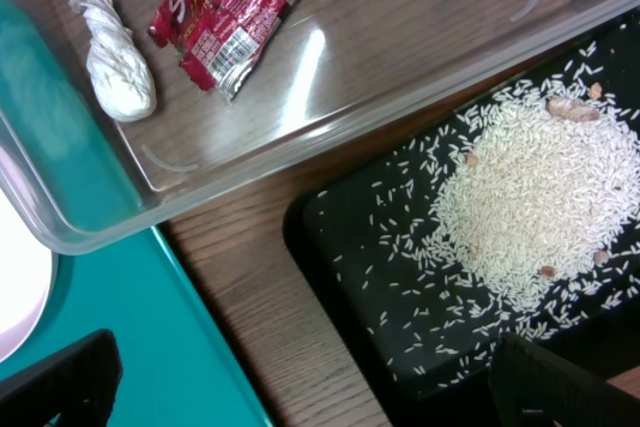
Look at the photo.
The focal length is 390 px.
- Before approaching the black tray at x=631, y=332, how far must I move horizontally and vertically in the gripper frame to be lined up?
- It's 210 mm to the right and 104 mm down.
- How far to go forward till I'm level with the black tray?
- About 122 mm along the axis.
